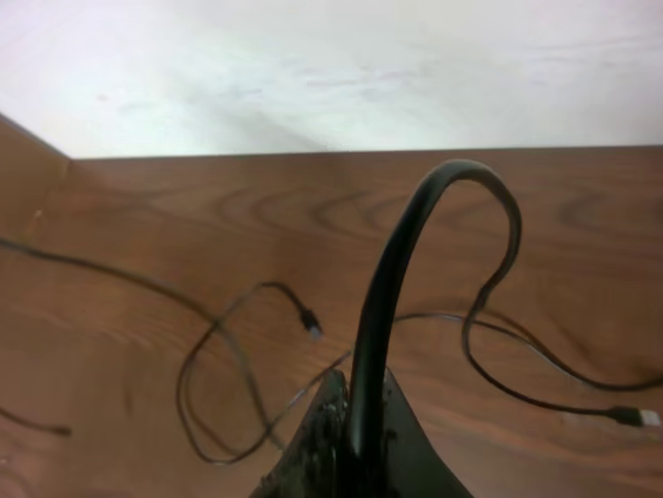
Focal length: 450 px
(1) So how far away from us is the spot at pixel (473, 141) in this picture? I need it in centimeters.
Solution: about 57.4 centimeters
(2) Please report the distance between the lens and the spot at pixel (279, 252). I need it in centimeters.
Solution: about 66.1 centimeters
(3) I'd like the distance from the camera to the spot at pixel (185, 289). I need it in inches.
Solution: about 28.1 inches
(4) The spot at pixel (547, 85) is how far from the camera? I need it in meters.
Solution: about 0.453 meters
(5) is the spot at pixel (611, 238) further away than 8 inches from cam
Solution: yep
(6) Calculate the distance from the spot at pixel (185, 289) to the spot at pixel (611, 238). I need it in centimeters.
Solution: about 58.8 centimeters
